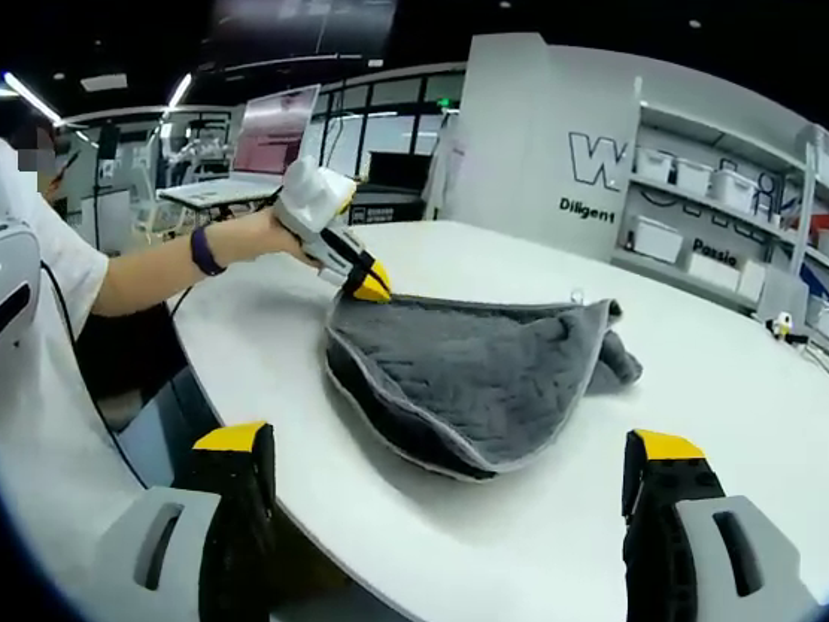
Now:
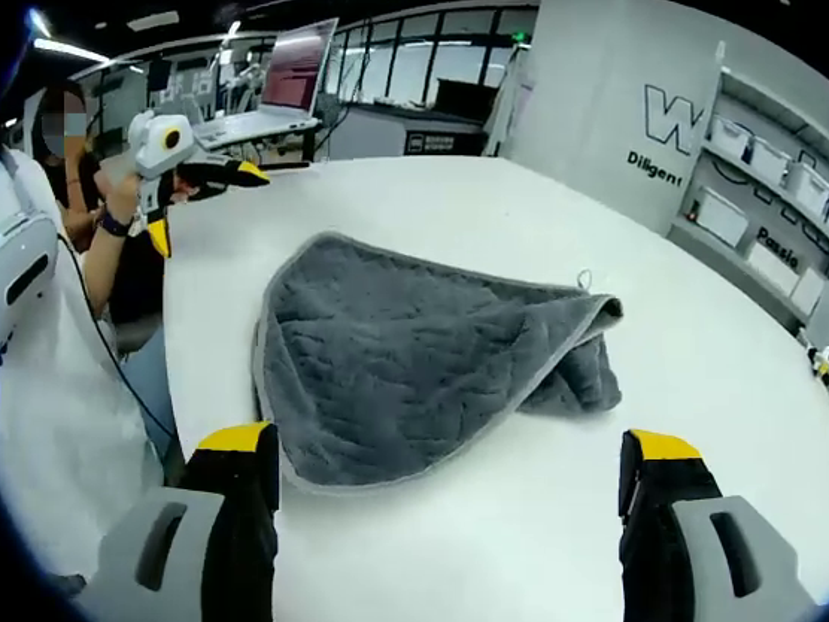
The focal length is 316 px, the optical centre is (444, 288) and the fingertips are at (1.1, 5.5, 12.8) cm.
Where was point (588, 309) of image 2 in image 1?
[599, 310]
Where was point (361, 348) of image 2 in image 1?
[450, 364]
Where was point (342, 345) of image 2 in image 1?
[434, 364]
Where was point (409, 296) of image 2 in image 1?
[449, 326]
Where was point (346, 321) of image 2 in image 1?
[426, 345]
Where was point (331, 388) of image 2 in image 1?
[433, 404]
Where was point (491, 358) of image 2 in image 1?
[553, 355]
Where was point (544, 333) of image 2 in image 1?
[584, 327]
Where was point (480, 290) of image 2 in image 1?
[500, 316]
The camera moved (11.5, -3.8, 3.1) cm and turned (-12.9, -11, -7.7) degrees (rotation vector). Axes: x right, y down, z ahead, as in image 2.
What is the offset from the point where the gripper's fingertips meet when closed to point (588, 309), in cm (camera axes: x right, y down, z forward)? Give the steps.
Match in image 1: (599, 310)
Lens distortion: too large to triangulate
Estimated depth ~ 26.5 cm
Right of the camera ~ 13.0 cm
Down from the camera ~ 1.8 cm
Offset = (right, down, depth) - fingertips = (13.0, 1.8, 26.5) - (1.1, 5.5, 12.8) = (11.9, -3.7, 13.7) cm
Would closing now pinch that exact spot? no
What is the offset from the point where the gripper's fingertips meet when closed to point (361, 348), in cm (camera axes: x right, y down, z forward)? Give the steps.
Match in image 1: (450, 364)
Lens distortion: small
Corrected for the turn = (450, 364) rotated by (12.9, 11, 7.7) degrees = (505, 296)
Shift in x = 505 - 361 = 144 px
Pixels from centre = 505 - 444 = 61 px
Depth = (focal length * move right - pixels from centre * move ahead) / shift = (316 * 11.5 - 61 * 3.1) / 144 = (3634 - 189.1) / 144 = 3444.9 / 144 = 23.9 cm
Right of the camera ~ -6.5 cm
Down from the camera ~ 4.7 cm
Offset = (right, down, depth) - fingertips = (-6.5, 4.7, 23.9) - (1.1, 5.5, 12.8) = (-7.6, -0.8, 11.1) cm
Would closing now pinch that exact spot? no
